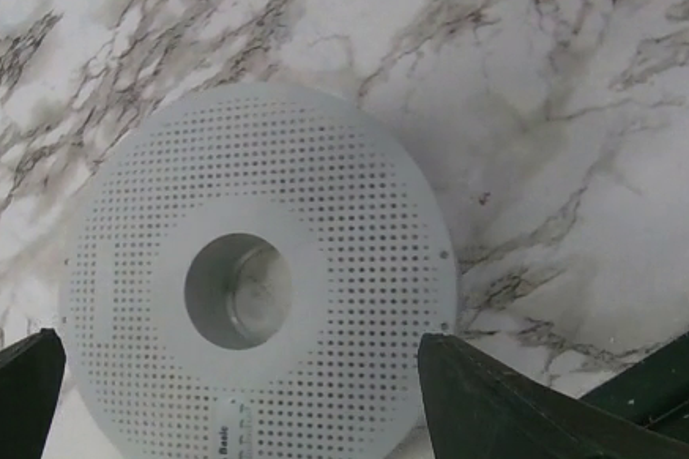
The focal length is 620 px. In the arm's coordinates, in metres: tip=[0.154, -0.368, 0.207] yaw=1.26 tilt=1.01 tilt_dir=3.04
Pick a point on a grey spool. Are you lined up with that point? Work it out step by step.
Grey spool: at (260, 265)
Where the gripper would land if lowered vertically: (351, 344)
Gap right in the picture ≈ -0.066 m
Gap up in the picture ≈ 0.044 m
Picture right, in the arm's axes = (cos(yaw), sin(yaw)) = (cos(1.26), sin(1.26)) = (0.306, 0.952)
Picture up, in the arm's axes = (-sin(yaw), cos(yaw)) = (-0.952, 0.306)
Move = gap right × picture right + gap up × picture up = -0.066 × (0.306, 0.952) + 0.044 × (-0.952, 0.306) = (-0.062, -0.049) m
Goal = tip + move = (0.154, -0.368) + (-0.062, -0.049) = (0.092, -0.417) m
Length of the move = √((-0.062)² + (-0.049)²) = 0.079 m
Lined up (within 0.02 m)? 0.079 ≥ 0.02, so no
